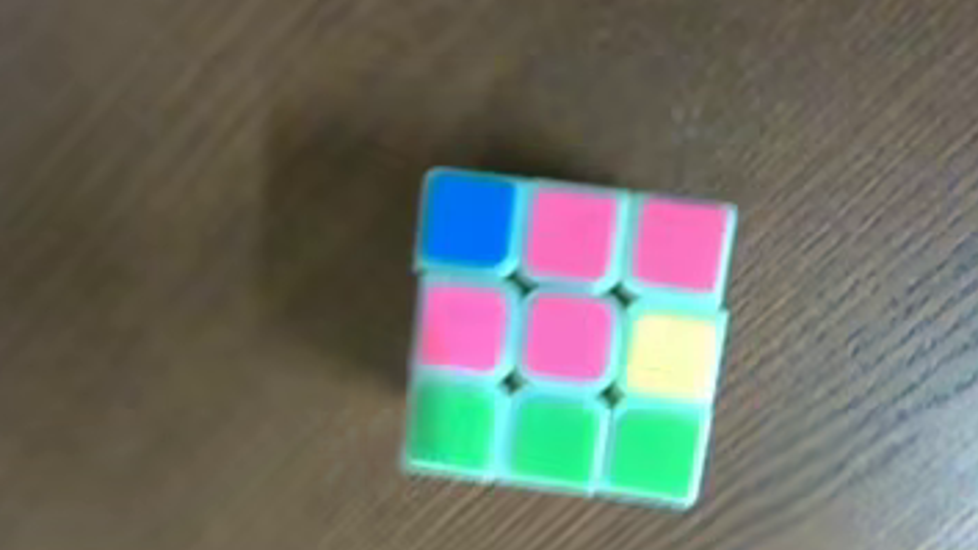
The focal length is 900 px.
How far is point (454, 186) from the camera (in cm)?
16.2
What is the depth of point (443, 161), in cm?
21.7
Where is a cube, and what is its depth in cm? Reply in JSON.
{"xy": [570, 319], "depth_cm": 16.2}
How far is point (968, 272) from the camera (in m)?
0.211
